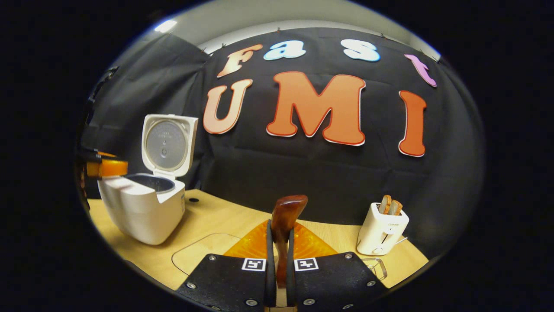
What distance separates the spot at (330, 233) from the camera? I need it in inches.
16.7in
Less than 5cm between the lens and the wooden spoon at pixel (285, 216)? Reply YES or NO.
NO
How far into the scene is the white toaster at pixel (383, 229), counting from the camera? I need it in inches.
10.1in
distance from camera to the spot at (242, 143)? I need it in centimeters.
58.3cm
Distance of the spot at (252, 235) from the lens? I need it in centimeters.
10.1cm
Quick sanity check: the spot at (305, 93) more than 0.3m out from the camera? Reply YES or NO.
YES
